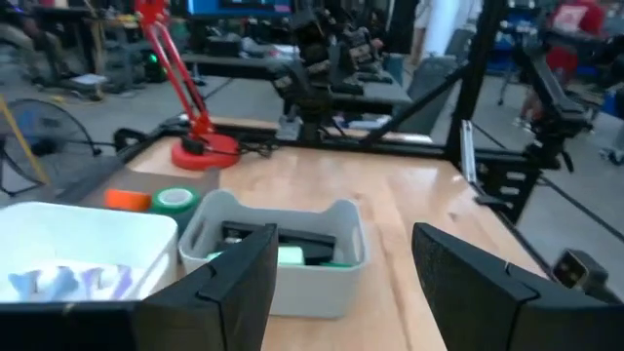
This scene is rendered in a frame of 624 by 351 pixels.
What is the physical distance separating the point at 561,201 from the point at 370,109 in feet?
7.71

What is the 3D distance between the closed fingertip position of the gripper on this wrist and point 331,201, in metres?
0.47

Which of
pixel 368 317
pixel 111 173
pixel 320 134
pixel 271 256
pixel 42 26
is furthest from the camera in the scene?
pixel 42 26

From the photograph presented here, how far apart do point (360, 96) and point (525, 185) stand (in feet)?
1.84

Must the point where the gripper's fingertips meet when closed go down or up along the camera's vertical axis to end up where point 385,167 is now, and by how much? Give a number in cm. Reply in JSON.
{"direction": "up", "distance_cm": 4.6}

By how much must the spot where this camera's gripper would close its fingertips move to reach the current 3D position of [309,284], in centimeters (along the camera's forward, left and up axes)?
(20.6, 1.5, -8.7)

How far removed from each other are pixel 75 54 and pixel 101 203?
184.29 inches

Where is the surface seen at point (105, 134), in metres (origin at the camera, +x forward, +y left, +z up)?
(2.880, 1.924, 0.410)

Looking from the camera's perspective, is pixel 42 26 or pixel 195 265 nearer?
pixel 195 265

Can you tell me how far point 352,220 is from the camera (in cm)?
40.9

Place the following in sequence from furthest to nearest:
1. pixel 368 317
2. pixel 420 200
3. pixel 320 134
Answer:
pixel 320 134, pixel 420 200, pixel 368 317

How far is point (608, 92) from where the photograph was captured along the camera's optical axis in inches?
138.11

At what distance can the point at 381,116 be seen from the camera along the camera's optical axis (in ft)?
3.85

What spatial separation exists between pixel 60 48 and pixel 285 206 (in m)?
4.71

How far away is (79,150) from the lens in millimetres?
1900

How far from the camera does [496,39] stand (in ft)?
2.20

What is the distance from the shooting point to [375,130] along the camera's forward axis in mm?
785

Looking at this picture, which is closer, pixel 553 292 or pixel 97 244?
pixel 553 292

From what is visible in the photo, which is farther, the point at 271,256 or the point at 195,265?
the point at 195,265

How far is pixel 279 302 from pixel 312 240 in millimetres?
102

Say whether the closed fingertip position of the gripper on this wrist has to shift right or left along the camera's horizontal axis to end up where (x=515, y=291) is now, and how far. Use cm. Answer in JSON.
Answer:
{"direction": "right", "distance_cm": 2.9}

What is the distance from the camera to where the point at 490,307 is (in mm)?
65

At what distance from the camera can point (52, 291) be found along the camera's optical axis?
32.2cm

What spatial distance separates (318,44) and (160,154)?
417 millimetres

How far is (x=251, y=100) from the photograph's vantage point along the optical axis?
3.55 meters

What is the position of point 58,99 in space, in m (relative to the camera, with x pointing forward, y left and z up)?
(3.633, 2.978, 0.916)

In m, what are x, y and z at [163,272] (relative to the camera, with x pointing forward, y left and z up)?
(0.318, 0.153, -0.095)
